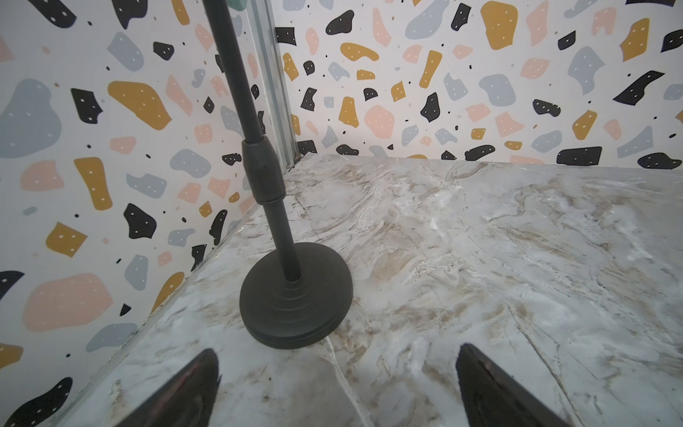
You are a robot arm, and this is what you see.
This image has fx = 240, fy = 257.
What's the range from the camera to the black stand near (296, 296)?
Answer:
0.223 metres
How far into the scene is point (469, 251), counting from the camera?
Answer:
0.275 metres
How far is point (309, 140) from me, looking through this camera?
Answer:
0.545 metres
